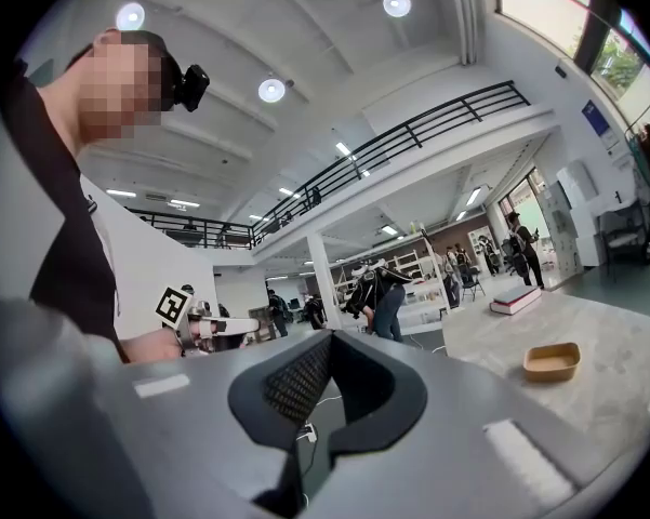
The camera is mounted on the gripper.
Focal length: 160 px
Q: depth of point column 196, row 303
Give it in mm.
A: The depth is 274 millimetres.
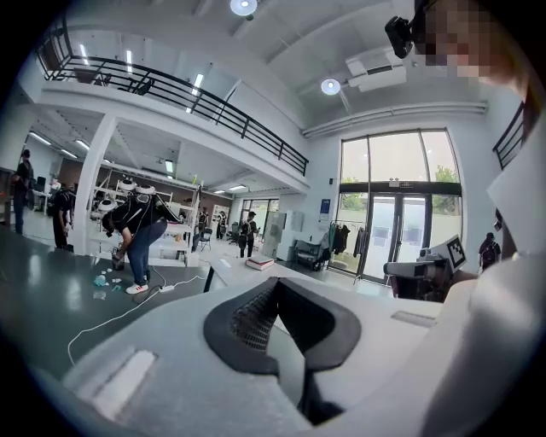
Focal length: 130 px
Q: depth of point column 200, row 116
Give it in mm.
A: The depth is 2303 millimetres.
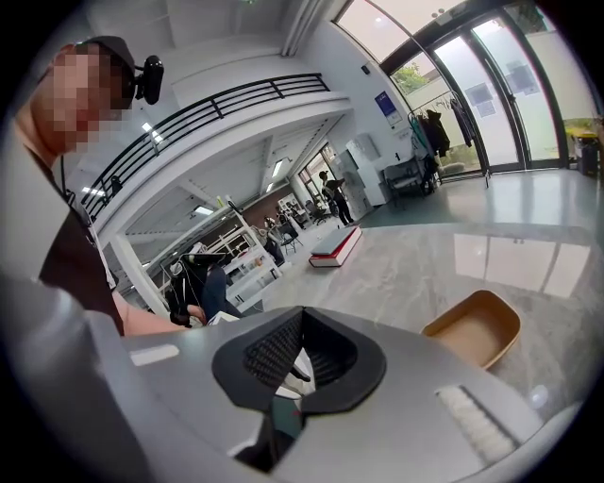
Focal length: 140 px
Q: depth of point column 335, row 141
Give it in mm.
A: The depth is 3650 millimetres.
